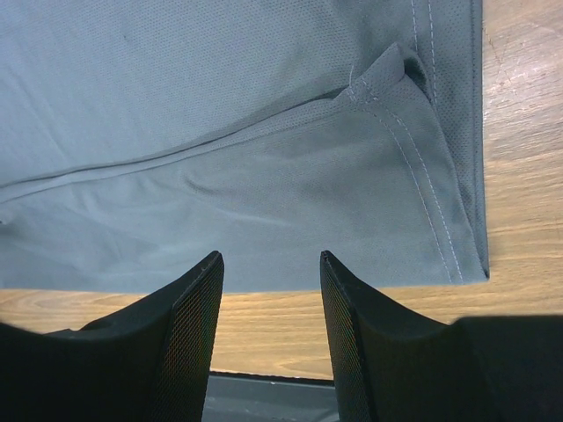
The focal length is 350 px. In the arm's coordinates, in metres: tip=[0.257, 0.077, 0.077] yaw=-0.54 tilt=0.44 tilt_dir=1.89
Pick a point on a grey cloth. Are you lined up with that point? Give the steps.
Grey cloth: pixel (268, 134)
Spot straight below the gripper: (310, 187)
Error right in the picture ≈ -0.025 m
Error up in the picture ≈ 0.030 m
Picture right, in the arm's axes = (cos(yaw), sin(yaw)) = (cos(-0.54), sin(-0.54)) = (0.858, -0.514)
Picture up, in the arm's axes = (-sin(yaw), cos(yaw)) = (0.514, 0.858)
Move = error right × picture right + error up × picture up = -0.025 × (0.858, -0.514) + 0.030 × (0.514, 0.858) = (-0.006, 0.039) m
Target = tip + move = (0.257, 0.077) + (-0.006, 0.039) = (0.251, 0.116) m
Distance to move = √((-0.006)² + 0.039²) = 0.039 m
Lined up (within 0.02 m)? 0.039 ≥ 0.02, so no
